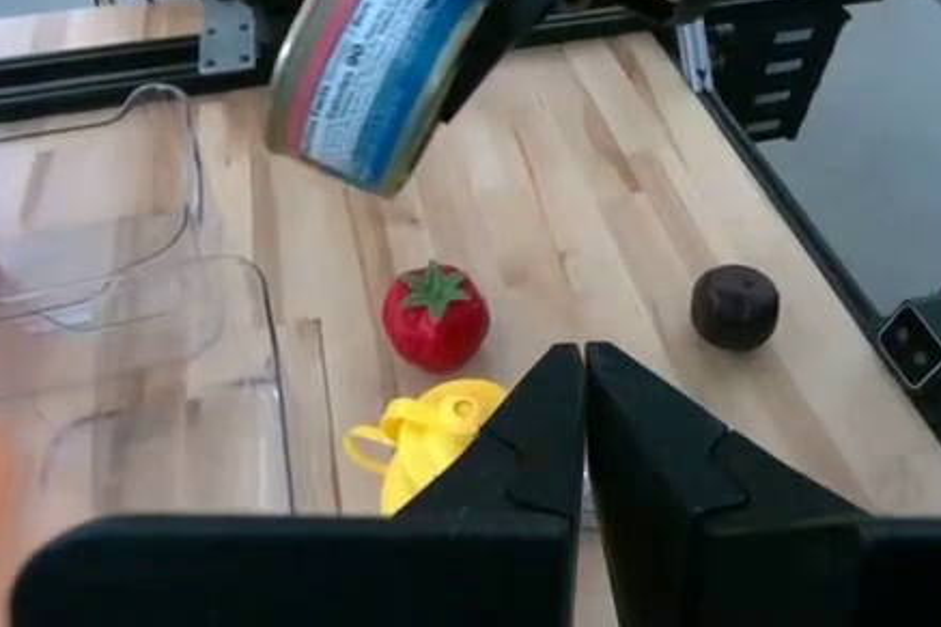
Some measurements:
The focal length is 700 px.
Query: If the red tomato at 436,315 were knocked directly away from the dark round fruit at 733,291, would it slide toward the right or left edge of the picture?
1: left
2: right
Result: 1
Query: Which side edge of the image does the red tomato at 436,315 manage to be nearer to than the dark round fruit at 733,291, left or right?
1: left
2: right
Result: 1
